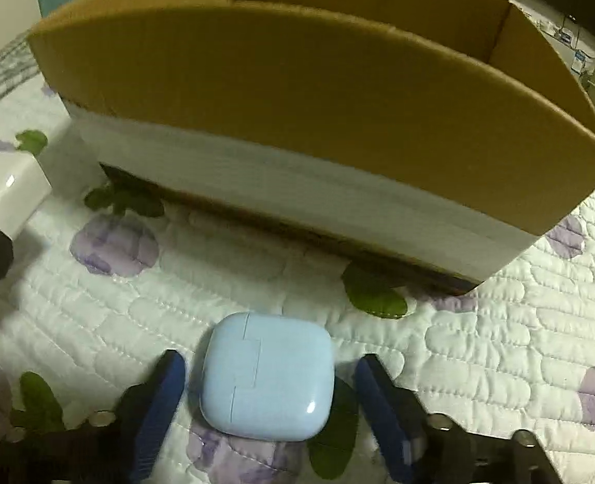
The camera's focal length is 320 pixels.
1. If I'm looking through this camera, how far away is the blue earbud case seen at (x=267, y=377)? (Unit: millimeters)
100 millimetres
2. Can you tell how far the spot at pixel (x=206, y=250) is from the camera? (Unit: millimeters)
149 millimetres
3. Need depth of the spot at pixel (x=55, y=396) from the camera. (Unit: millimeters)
93 millimetres
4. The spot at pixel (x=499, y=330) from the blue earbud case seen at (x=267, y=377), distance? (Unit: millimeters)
109 millimetres
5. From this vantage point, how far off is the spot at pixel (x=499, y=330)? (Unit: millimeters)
124 millimetres
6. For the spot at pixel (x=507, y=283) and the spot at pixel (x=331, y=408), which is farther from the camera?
the spot at pixel (x=507, y=283)
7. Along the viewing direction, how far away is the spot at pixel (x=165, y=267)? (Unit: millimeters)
141 millimetres
